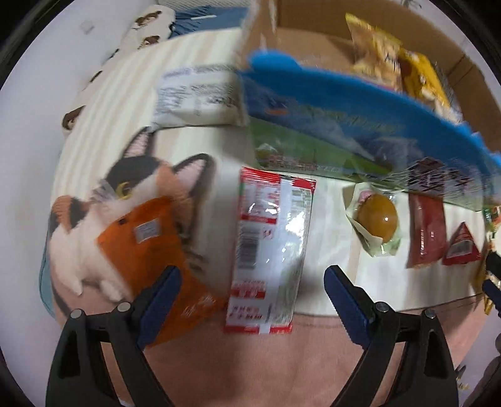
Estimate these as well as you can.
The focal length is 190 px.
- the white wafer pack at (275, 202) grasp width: 0.053 metres
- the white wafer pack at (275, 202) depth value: 0.144 metres
